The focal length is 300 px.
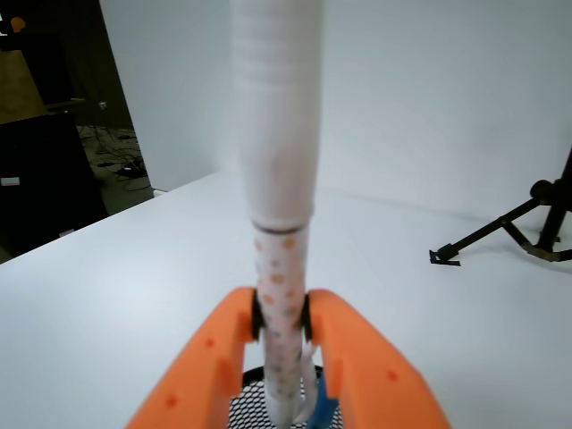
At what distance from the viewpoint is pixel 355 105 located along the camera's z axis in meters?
0.46

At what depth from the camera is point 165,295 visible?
0.32 m

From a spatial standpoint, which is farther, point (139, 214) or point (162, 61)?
point (162, 61)

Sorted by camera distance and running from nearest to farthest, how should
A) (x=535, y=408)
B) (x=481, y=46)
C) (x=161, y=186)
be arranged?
(x=535, y=408)
(x=481, y=46)
(x=161, y=186)

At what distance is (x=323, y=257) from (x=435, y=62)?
11.13 inches

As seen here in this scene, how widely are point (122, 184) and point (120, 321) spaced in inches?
93.44

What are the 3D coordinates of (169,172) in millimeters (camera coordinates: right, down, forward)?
(-314, -119, 755)

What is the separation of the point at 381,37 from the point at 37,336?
509 millimetres

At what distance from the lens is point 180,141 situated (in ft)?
2.25

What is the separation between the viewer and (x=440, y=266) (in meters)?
0.35

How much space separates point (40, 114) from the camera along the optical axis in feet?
4.46

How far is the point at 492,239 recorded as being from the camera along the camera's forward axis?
15.54 inches

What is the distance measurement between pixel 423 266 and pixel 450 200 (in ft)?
0.48

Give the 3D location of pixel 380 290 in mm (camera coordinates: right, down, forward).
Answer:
(88, 74, 320)

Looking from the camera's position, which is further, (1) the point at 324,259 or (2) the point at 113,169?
(2) the point at 113,169

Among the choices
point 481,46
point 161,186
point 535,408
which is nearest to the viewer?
point 535,408

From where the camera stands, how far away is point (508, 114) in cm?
36.9

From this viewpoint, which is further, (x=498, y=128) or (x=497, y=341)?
(x=498, y=128)

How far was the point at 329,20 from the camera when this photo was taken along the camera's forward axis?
424 millimetres

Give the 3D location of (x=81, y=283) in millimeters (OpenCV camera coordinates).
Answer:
(-243, 72, 347)

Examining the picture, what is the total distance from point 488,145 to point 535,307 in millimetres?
209

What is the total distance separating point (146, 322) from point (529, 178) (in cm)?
47.2

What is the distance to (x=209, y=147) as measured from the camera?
0.65 metres
